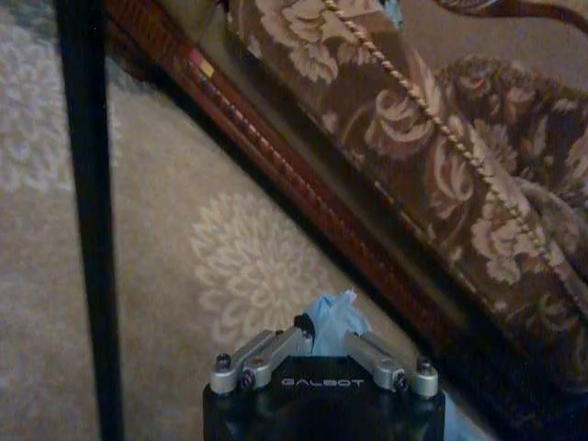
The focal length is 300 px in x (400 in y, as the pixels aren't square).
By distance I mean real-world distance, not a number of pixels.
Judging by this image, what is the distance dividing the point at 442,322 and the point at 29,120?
1064 mm

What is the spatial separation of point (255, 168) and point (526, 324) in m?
0.822

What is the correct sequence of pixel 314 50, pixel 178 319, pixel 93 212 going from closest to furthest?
pixel 93 212 → pixel 178 319 → pixel 314 50

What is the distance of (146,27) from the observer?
26.60 inches

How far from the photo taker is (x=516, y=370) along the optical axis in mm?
942

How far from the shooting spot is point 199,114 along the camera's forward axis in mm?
863

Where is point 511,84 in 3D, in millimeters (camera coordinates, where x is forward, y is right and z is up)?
(1229, 880, 429)

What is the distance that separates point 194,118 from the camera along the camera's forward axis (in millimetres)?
839

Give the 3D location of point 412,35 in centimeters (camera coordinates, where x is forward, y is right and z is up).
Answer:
(132.9, 51.1, 62.7)

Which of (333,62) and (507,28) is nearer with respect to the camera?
(333,62)

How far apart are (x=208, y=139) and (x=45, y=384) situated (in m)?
0.583

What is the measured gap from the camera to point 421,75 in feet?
2.100

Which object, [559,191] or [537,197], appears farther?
[559,191]

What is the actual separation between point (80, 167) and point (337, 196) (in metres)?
0.654

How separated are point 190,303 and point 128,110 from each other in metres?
0.384

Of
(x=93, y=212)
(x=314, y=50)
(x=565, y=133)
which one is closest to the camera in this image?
(x=93, y=212)

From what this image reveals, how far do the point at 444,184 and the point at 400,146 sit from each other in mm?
126

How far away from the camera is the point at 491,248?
0.726m

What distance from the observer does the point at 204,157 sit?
784 mm

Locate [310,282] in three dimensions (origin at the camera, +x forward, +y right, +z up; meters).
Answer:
(0.821, 0.034, -0.123)

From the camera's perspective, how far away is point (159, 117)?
29.26 inches

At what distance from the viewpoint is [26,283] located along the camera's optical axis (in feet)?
1.257

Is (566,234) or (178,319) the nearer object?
(178,319)
